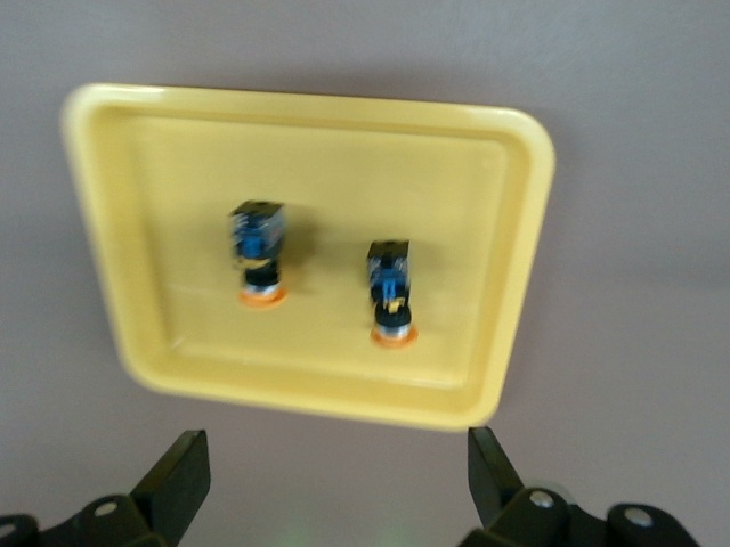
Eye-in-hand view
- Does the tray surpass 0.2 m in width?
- Yes.
